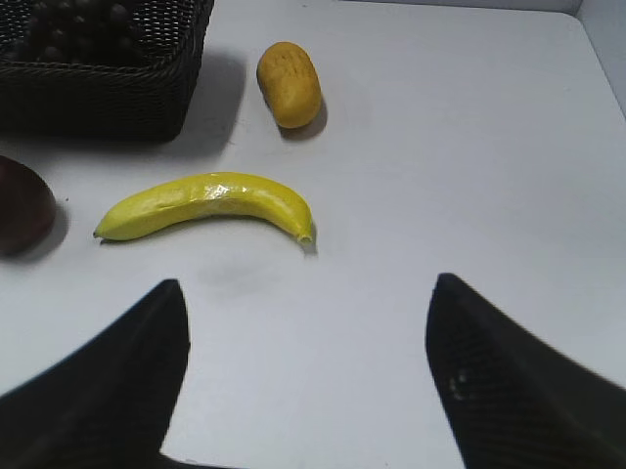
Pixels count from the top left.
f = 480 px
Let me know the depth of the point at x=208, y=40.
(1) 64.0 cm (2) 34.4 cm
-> 1
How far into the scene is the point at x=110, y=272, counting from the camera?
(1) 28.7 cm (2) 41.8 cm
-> 2
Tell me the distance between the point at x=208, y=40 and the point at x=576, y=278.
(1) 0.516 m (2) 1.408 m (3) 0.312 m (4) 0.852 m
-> 1
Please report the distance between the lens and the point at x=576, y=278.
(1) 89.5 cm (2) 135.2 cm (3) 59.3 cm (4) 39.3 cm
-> 4
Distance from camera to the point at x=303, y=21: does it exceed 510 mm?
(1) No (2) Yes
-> 2
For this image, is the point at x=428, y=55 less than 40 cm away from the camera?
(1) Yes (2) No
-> 2
